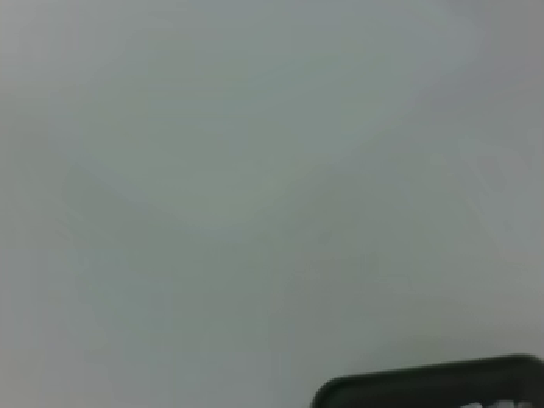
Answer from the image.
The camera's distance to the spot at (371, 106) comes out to 315 mm.
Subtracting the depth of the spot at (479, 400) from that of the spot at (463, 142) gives 63 mm.
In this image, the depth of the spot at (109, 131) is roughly 299 mm.
